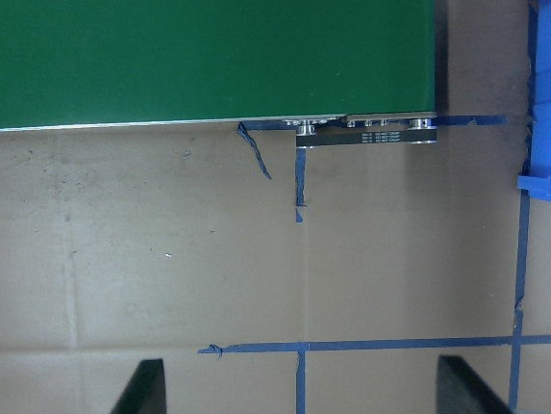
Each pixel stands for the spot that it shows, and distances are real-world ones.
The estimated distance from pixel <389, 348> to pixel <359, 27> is 33.1 centimeters.
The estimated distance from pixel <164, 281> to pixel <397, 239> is 25.2 centimeters.
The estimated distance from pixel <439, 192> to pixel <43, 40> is 40.3 centimeters.
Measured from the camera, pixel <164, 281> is 47.6 centimeters away.
